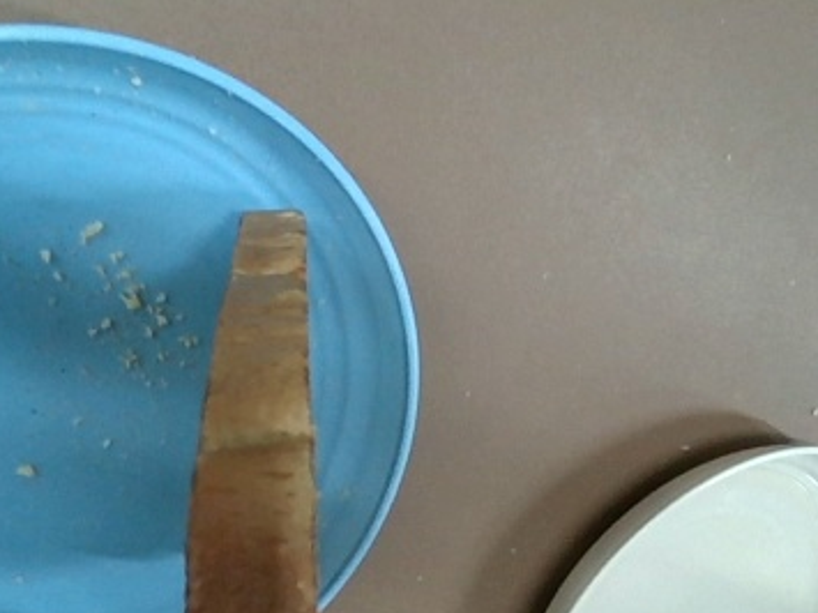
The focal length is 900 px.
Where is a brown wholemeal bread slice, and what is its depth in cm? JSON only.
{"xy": [252, 512], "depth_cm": 12.3}
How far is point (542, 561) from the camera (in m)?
0.345
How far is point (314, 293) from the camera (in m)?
0.254
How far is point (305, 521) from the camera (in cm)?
12.3
